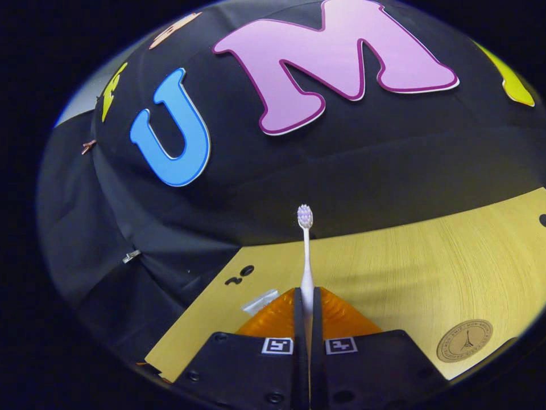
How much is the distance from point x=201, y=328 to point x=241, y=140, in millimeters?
about 517 millimeters
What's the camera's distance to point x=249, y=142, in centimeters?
about 33.3 centimeters
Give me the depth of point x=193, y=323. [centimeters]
about 37.8 centimeters
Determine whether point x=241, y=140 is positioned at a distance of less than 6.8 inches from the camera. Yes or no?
no
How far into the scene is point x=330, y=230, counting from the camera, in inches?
about 18.3 inches
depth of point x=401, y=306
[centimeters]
about 19.5 centimeters
